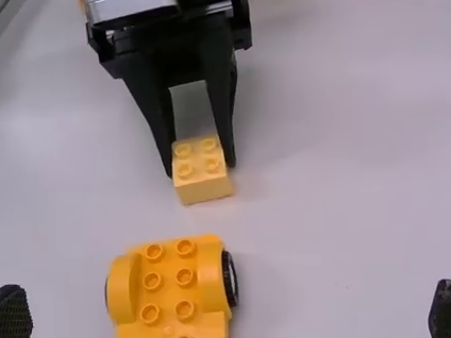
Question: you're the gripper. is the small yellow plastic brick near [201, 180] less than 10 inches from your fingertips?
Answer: yes

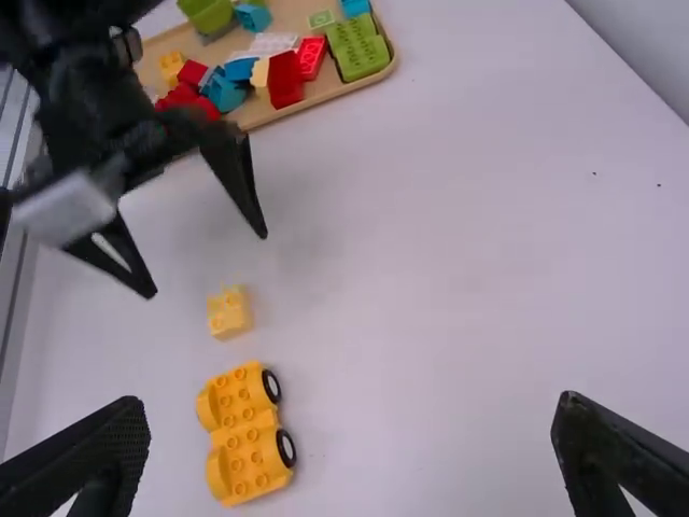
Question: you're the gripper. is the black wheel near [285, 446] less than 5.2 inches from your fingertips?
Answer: no

